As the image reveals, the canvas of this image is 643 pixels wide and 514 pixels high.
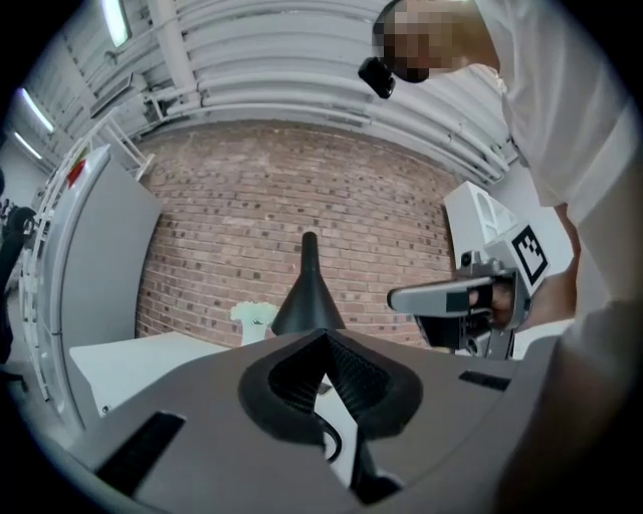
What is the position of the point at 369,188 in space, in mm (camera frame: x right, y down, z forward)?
(333, -485, 1021)

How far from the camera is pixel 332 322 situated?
254 millimetres

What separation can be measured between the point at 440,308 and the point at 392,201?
1.091m

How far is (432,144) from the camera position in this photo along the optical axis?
1.179 meters

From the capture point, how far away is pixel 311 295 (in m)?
0.272

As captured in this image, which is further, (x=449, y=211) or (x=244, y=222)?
(x=449, y=211)

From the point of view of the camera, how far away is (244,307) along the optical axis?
0.387 meters

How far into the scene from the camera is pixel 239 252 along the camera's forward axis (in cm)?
77.6

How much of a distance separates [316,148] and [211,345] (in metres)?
1.500

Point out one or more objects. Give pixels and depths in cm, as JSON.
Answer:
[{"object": "lamp", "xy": [308, 296], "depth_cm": 27.0}]

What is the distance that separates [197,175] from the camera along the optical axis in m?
0.858

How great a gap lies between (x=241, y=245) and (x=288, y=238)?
27.0 centimetres

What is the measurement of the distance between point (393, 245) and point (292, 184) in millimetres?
767

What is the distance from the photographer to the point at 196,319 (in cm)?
65.0

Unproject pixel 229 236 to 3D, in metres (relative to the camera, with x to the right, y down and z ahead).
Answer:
(-0.537, -0.108, 0.790)

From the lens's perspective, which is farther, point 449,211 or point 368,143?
point 368,143

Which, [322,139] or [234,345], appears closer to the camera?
[234,345]

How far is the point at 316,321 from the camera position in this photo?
242 mm
